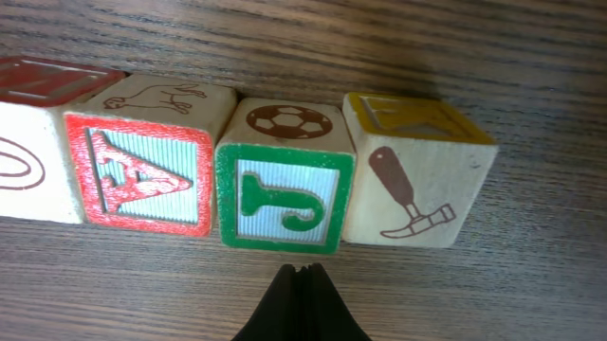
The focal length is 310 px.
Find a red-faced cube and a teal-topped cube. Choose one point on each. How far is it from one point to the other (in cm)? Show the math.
Red-faced cube: pixel (144, 131), depth: about 6.1 cm
Teal-topped cube: pixel (285, 159), depth: about 6.4 cm
Offset across the image: about 2.9 cm
Depth offset = 6.4 - 6.1 = 0.3 cm
Distance = sqrt(offset across the image^2 + depth offset^2) = sqrt(2.9^2 + 0.3^2) = 2.9 cm
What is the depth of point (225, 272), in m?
0.128
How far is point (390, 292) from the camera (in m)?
0.135
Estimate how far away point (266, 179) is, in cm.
6.8
